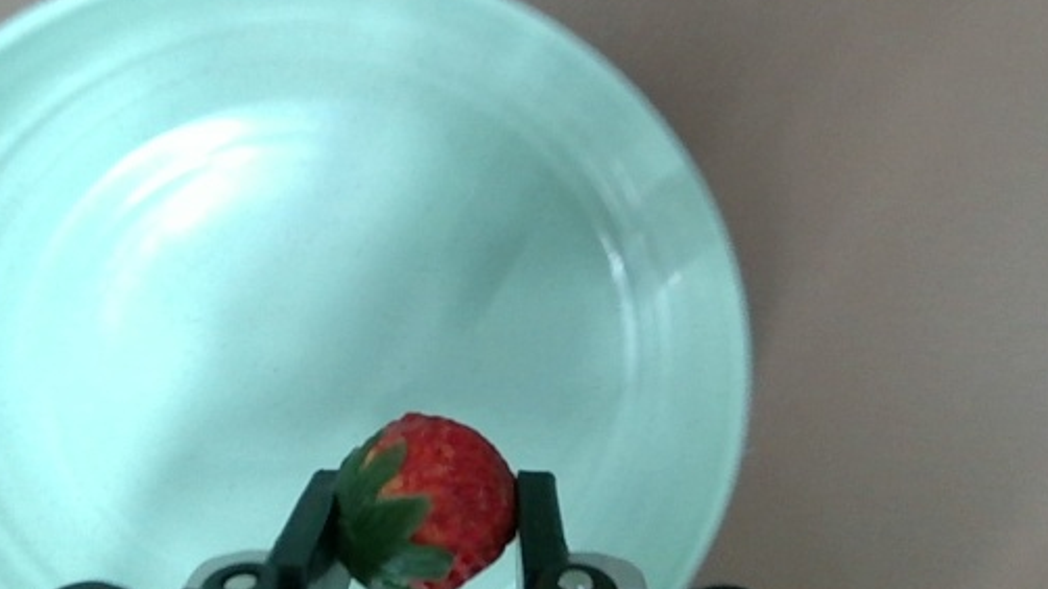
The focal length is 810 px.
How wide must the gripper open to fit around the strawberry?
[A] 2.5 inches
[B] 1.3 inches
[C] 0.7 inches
B
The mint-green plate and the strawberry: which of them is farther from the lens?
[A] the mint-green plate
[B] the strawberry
A
